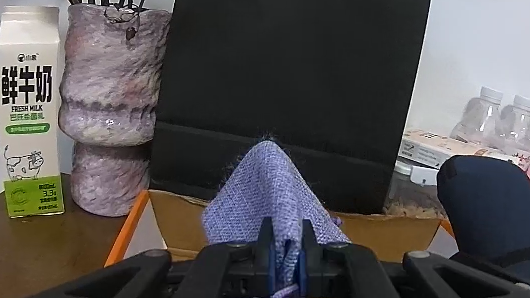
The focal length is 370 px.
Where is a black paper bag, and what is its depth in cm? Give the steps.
Location: (295, 46)
Edges: (165, 56), (409, 102)
Span in the image = sqrt((409 - 165)**2 + (102 - 56)**2) = 248 px
True span ~ 24.8 cm
Distance from the camera = focal length * true span / span in the image = 370 * 24.8 / 248 = 37.0 cm
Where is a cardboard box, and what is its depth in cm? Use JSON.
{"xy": [163, 220], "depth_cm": 34.6}
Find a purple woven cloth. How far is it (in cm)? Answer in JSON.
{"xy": [265, 186], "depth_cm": 15.0}
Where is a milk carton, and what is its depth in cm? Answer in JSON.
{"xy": [27, 62], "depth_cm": 30.6}
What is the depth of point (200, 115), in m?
0.368
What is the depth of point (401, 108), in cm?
36.0
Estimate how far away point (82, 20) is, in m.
0.324
